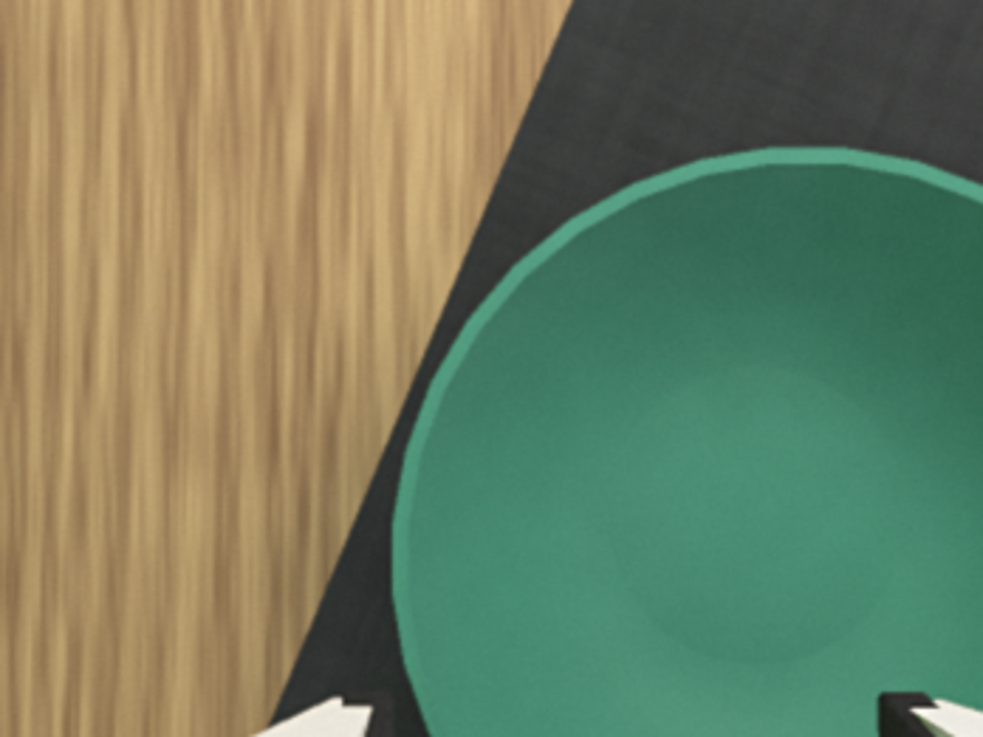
Which way should the end effector shift to line up with the bowl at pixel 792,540, left or right?
(A) right
(B) left
(A)
Report the depth value at the bowl.
(A) 27.5cm
(B) 43.6cm
(A)
How far ahead of the fingertips, along the approach axis, is the spot at pixel 470,72?
(A) 51.5cm
(B) 12.0cm
(C) 5.8cm
(D) 24.9cm
(B)
Looking at this frame, how far are the fingertips from the spot at pixel 608,303?
(A) 11.4cm
(B) 18.5cm
(A)
To point the jaws dead-on at the spot at pixel 470,72, how much should they move horizontally and vertically in the end effector's frame?
(A) left by 2.5cm, down by 10.8cm
(B) left by 2.5cm, up by 10.8cm
(C) right by 2.5cm, down by 10.8cm
(D) right by 2.5cm, up by 10.8cm
(B)
